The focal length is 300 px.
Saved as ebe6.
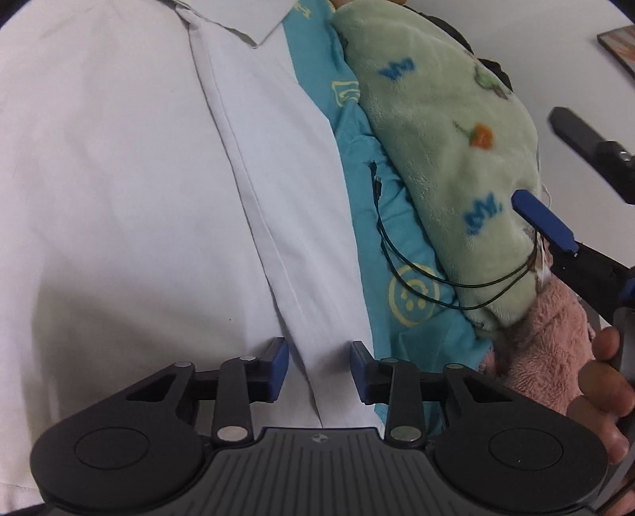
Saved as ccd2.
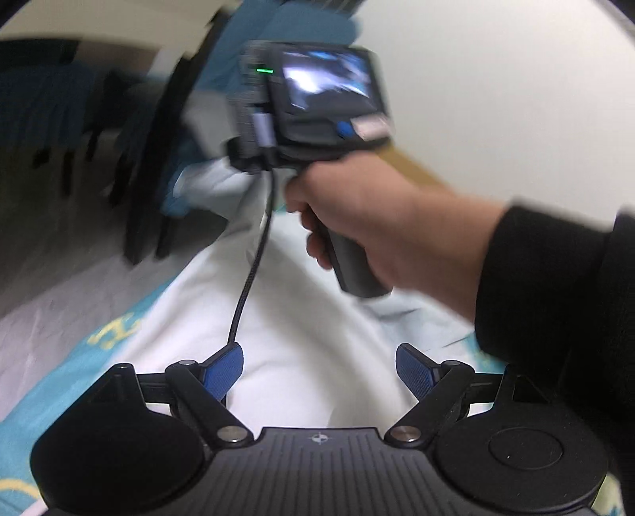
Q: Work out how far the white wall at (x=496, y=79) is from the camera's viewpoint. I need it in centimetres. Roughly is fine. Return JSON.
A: {"estimate_cm": 80}
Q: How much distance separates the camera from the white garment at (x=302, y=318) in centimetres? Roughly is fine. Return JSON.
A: {"estimate_cm": 33}
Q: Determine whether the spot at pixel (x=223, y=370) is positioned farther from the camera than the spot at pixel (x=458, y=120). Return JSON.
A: {"estimate": false}
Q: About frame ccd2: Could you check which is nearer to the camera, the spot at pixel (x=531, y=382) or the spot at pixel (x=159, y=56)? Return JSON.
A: {"estimate": "spot at pixel (x=531, y=382)"}
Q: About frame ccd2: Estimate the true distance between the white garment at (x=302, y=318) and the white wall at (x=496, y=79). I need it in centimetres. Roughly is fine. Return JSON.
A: {"estimate_cm": 115}
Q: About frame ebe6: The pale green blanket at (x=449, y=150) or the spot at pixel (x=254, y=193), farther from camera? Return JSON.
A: {"estimate": "pale green blanket at (x=449, y=150)"}
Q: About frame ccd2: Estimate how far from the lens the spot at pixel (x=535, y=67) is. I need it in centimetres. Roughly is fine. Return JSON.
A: {"estimate_cm": 71}
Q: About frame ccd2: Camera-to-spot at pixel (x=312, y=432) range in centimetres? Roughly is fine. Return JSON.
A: {"estimate_cm": 6}
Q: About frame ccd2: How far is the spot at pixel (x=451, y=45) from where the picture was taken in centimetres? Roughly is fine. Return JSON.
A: {"estimate_cm": 79}
